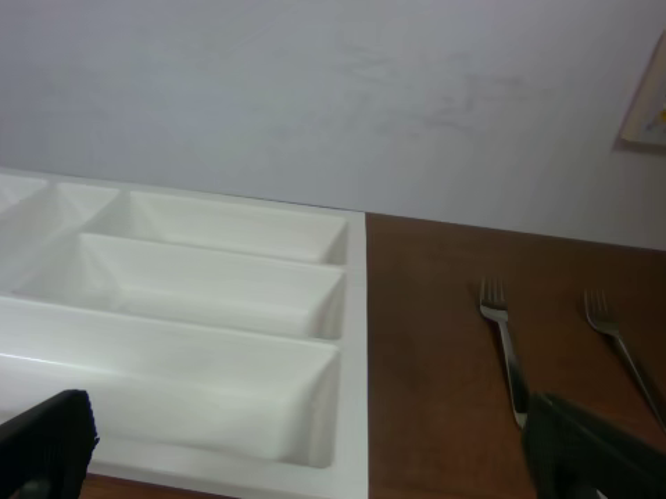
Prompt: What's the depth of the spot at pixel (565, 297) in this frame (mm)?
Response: 496 millimetres

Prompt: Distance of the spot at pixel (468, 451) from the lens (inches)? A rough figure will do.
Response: 12 inches

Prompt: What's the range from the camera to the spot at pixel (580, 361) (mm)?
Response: 402 millimetres

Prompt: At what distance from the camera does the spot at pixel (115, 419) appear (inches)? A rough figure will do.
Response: 11 inches

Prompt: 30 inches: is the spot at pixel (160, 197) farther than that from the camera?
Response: no

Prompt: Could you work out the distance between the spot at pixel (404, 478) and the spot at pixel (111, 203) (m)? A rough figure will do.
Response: 0.38 metres

